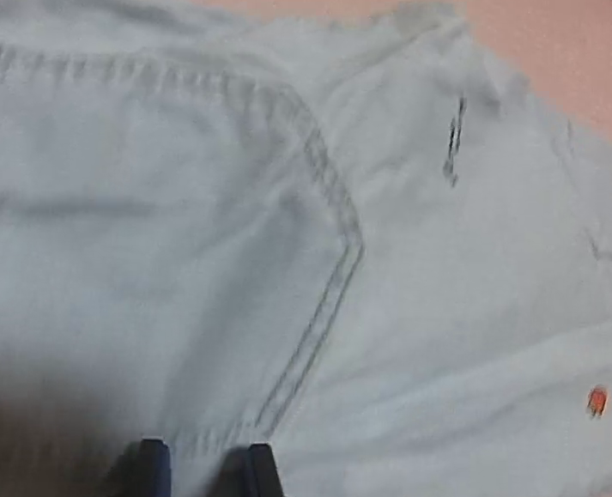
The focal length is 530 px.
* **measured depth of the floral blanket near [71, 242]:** Not in frame
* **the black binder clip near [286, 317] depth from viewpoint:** No black binder clip in view
* **the pants near [118, 196] distance to camera:** 13.0 cm
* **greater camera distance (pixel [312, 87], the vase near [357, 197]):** Can't see any vase
* **depth to pixel [524, 233]:** 21.0 cm
* **pixel [348, 339] depth (from camera):** 14.1 cm
